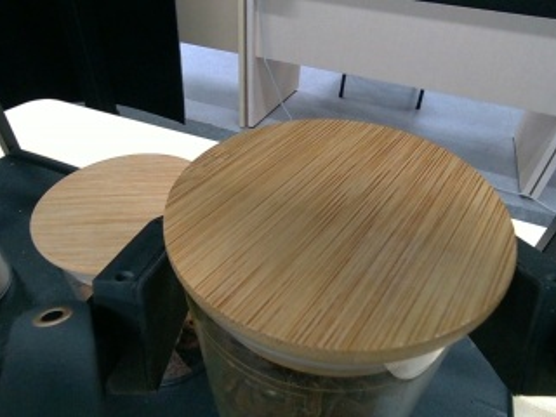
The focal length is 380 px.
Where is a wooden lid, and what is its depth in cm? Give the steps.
Position in the image: (341, 238)
Edge pixels: (167, 242), (515, 242)
Size in the image = 515 - 167 = 348 px
Actual size: about 5.4 cm
Depth = focal length * actual size / size in the image = 380 * 5.4 / 348 = 5.9 cm
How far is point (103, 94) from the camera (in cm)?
126.4
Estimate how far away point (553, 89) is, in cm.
120.8
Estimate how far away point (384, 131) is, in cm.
8.3
